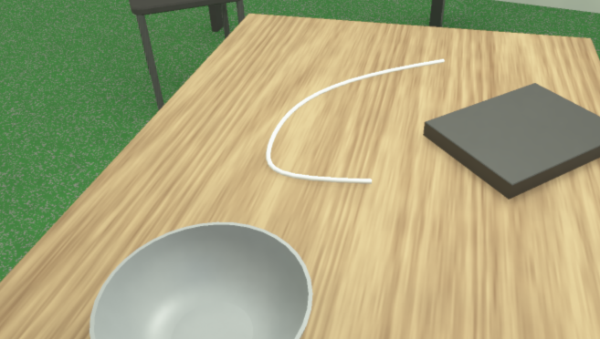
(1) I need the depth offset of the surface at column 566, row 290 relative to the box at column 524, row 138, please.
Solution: -14.4 cm
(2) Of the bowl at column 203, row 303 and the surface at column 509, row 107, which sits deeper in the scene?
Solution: the surface at column 509, row 107
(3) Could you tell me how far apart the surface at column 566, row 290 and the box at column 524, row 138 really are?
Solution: 20.1 cm
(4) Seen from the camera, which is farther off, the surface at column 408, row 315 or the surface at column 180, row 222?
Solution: the surface at column 180, row 222
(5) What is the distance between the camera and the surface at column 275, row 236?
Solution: 44.6 cm
